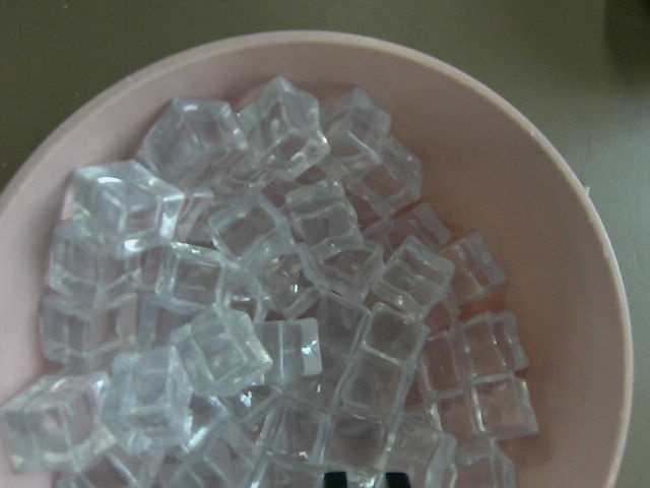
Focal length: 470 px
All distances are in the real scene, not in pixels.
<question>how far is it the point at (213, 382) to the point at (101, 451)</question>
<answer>Somewhere around 39 mm.</answer>
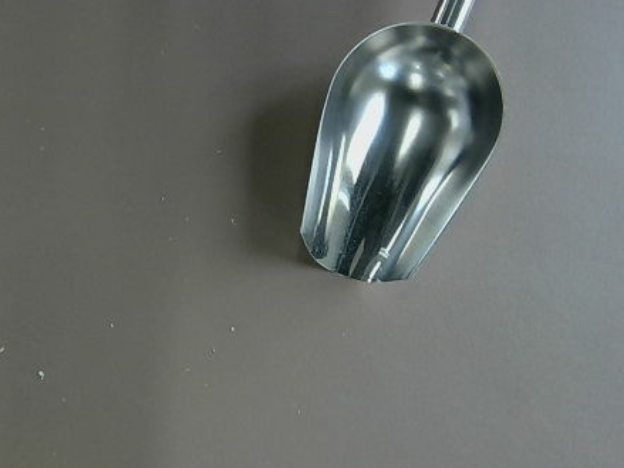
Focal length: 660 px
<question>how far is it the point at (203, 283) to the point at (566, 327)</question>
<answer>Somewhere around 221 mm.</answer>
